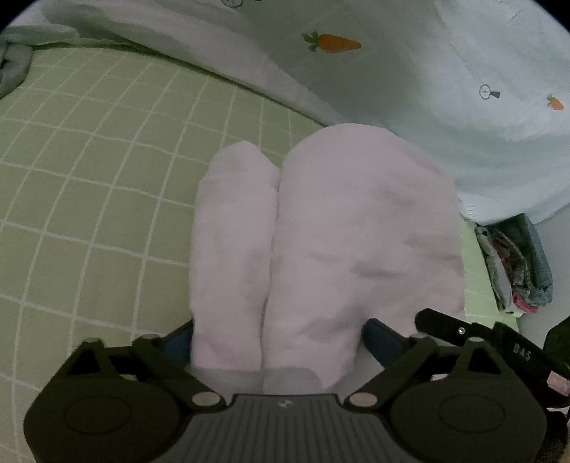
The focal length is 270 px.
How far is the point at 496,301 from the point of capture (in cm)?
47.5

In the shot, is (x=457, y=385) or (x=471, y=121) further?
(x=471, y=121)

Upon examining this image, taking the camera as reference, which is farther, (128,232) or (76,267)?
(128,232)

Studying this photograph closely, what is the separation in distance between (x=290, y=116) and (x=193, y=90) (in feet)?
0.392

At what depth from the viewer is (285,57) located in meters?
0.255

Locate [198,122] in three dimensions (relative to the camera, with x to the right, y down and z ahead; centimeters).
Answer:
(-7.4, -10.9, 20.0)

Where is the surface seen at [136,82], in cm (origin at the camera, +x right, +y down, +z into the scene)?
(-13.9, -15.8, 18.3)

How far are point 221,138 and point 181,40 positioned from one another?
0.151 meters

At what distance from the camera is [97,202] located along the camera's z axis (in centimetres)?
13.0

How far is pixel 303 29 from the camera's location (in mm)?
222

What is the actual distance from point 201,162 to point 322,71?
0.209 metres

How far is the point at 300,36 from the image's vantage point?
0.755 ft

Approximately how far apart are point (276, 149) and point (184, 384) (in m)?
0.223

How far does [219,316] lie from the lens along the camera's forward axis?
0.122 m

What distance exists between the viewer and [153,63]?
8.08 inches

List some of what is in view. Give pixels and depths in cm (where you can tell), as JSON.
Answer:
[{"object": "folded pale pink garment", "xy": [320, 242]}, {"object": "green checked bed sheet", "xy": [89, 185], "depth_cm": 12.9}, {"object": "grey cloth", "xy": [10, 67]}]

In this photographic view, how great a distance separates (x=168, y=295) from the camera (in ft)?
0.439

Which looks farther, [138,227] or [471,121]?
[471,121]
